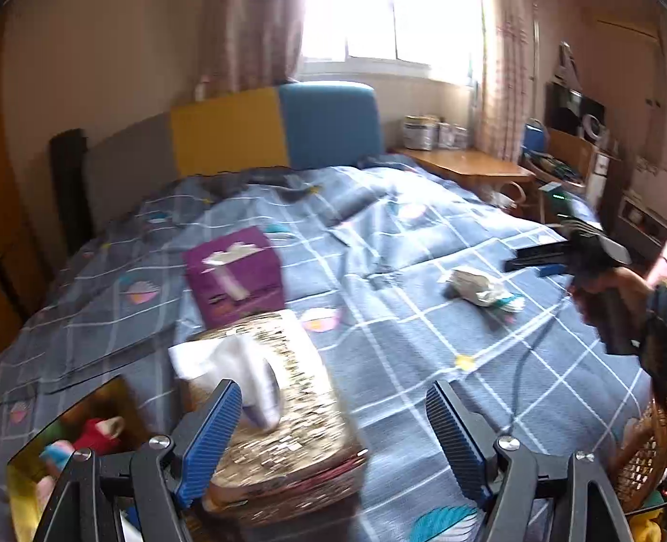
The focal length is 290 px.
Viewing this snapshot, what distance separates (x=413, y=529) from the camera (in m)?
0.173

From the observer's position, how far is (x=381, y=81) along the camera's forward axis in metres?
1.222

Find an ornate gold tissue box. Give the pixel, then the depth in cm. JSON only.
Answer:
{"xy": [287, 419], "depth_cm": 17.8}

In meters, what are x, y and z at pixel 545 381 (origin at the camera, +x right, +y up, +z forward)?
(0.279, -0.135, 0.289)

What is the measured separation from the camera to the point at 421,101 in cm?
132.6

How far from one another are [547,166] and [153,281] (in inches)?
78.13

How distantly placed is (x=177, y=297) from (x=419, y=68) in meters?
1.591

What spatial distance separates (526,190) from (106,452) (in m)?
2.212

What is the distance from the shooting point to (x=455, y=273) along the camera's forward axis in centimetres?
44.1

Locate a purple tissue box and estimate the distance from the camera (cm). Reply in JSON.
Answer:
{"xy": [235, 274], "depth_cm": 29.0}

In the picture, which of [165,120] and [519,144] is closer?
[165,120]

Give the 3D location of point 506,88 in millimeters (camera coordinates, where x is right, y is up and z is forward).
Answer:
(909, 1008, 1142)

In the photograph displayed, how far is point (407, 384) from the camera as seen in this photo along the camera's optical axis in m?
0.312

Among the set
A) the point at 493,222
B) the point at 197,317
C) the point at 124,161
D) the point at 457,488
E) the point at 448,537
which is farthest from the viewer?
the point at 124,161

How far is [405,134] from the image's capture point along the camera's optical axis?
4.339 feet

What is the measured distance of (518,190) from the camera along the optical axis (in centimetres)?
109.8

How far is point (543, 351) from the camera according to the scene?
0.331m

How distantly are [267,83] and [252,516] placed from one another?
123.0 cm

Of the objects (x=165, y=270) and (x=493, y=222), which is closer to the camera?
(x=165, y=270)
